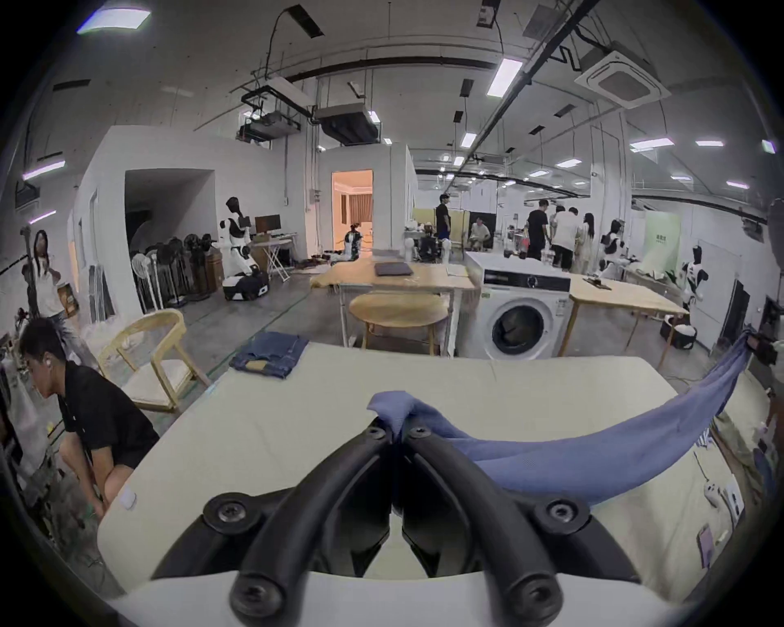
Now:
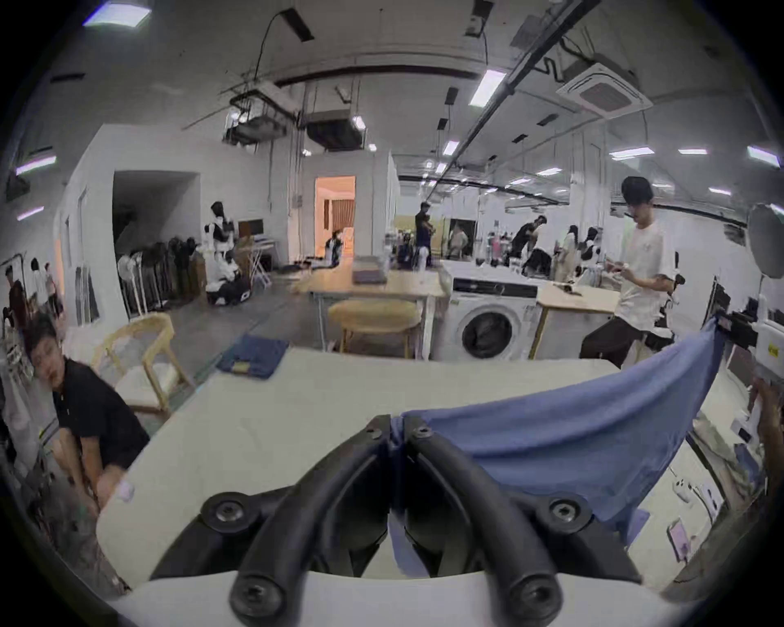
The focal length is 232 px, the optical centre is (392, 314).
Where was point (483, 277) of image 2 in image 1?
[515, 269]
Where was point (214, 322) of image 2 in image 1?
[231, 317]
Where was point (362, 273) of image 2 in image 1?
[385, 265]
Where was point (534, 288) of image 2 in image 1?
[567, 281]
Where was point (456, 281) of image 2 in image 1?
[486, 273]
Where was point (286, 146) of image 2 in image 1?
[301, 141]
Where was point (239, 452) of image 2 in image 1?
[250, 462]
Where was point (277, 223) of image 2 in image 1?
[294, 217]
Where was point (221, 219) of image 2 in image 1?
[236, 215]
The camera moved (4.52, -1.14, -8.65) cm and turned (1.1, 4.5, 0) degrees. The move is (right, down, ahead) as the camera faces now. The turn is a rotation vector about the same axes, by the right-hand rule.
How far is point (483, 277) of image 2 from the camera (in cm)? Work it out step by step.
Match in image 1: (515, 269)
Lens distortion: too large to triangulate
Estimated depth ≈ 132.4 cm
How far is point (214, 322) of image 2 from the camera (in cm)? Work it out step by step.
Match in image 1: (231, 317)
Lens distortion: too large to triangulate
Estimated depth ≈ 251.2 cm
